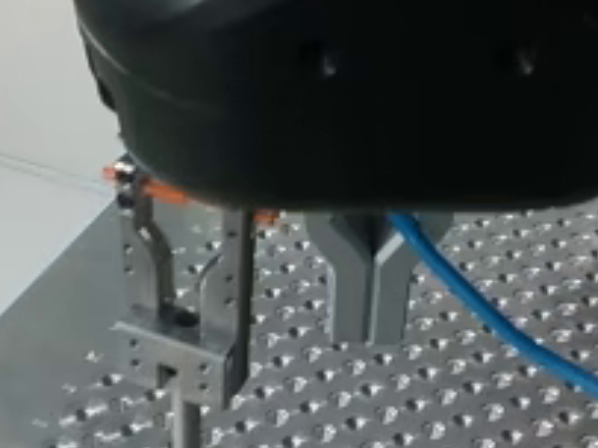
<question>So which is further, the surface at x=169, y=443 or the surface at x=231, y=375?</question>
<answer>The surface at x=169, y=443.</answer>
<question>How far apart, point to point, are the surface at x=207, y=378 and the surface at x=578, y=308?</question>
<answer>Around 26.2 centimetres.</answer>
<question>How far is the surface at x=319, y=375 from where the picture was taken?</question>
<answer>Around 38.3 centimetres.</answer>
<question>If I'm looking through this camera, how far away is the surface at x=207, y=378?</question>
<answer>Around 21.8 centimetres.</answer>
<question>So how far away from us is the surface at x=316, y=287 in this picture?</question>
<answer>Around 42.7 centimetres.</answer>
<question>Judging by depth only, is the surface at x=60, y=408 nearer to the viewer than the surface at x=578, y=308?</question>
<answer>Yes.</answer>
